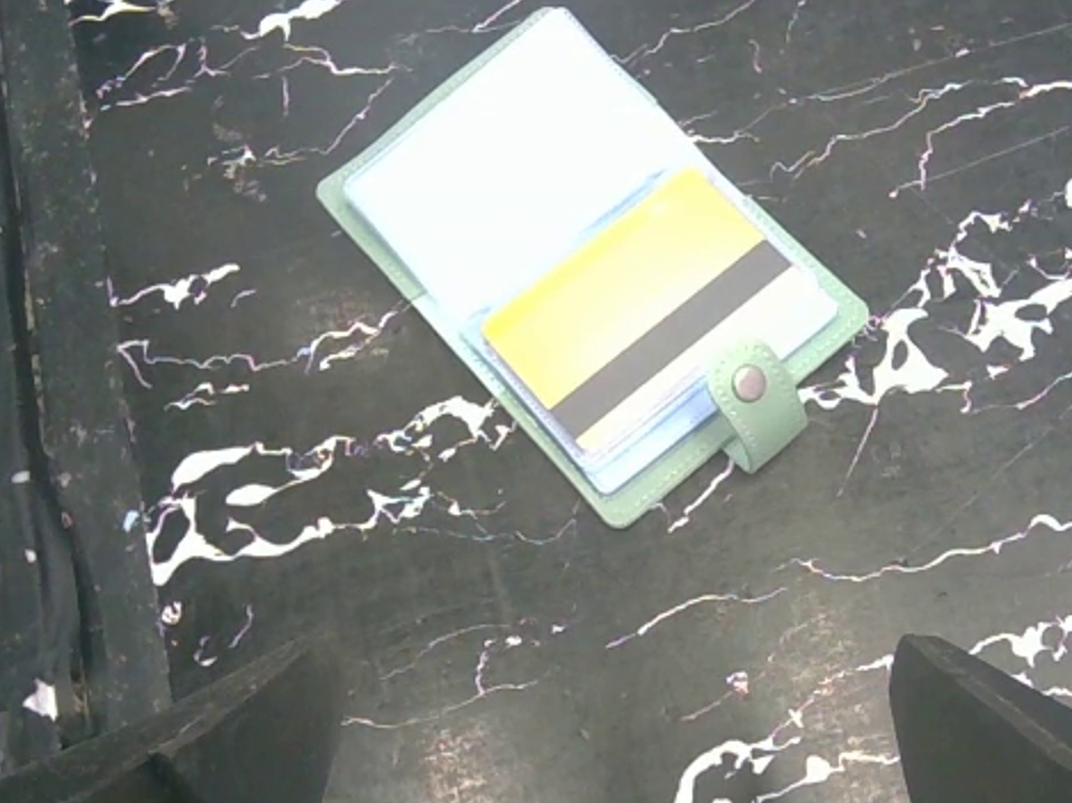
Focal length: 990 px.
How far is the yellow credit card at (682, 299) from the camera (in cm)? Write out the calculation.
Actual size ≈ 8.6 cm
Edge pixels: (544, 408), (763, 236)
Apparent size = sqrt((763 - 544)^2 + (408 - 236)^2) = 278 px
Distance from the camera = focal length * actual size / apparent size = 990 * 8.6 / 278 = 30.6 cm
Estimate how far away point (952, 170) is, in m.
0.318
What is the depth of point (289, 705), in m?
0.125
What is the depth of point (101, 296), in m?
0.333
